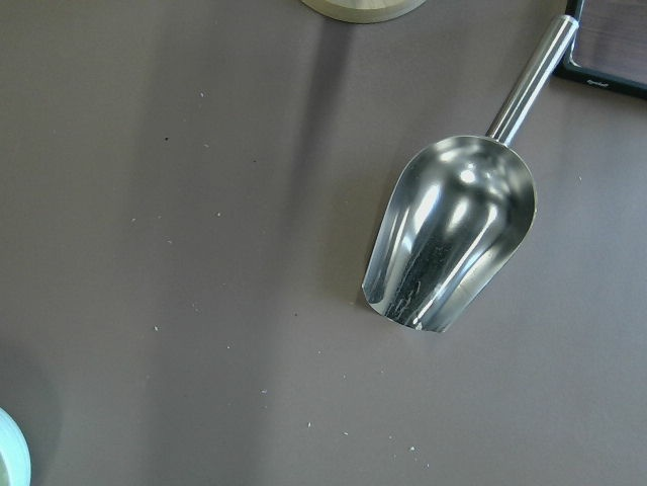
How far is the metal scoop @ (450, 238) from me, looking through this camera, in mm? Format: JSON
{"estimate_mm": 339}
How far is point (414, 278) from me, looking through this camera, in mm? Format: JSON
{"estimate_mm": 341}
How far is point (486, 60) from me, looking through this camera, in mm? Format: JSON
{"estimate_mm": 362}
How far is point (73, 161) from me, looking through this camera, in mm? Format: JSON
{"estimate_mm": 357}
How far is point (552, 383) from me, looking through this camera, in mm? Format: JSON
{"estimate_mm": 361}
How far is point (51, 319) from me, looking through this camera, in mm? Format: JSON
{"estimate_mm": 355}
